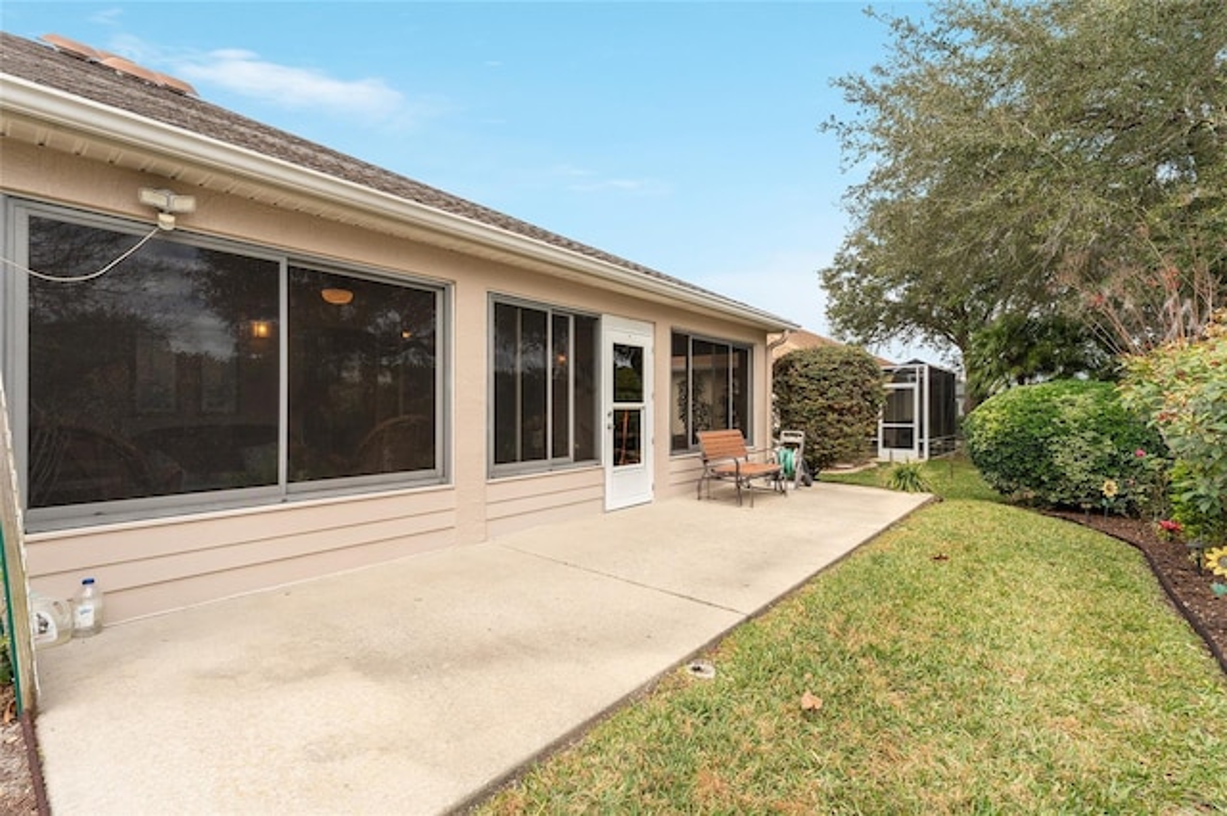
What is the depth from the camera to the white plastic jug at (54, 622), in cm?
313.1
